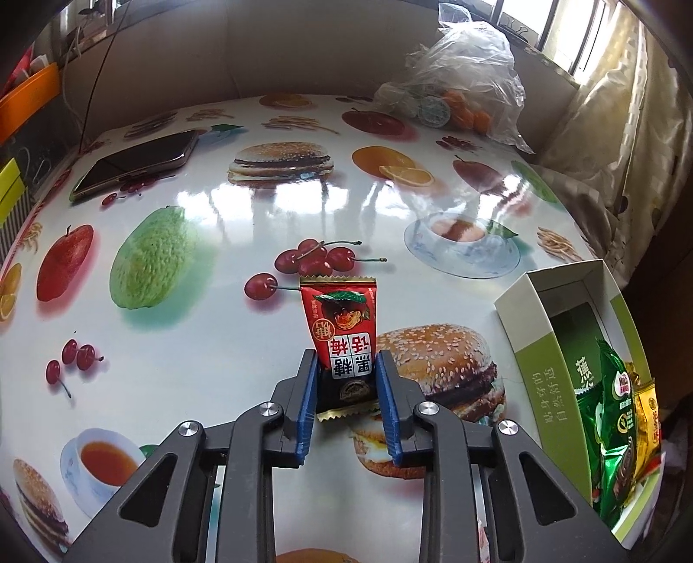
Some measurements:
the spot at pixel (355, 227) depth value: 18 cm
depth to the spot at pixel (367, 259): 17 cm
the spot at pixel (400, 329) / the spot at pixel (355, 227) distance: 8 cm
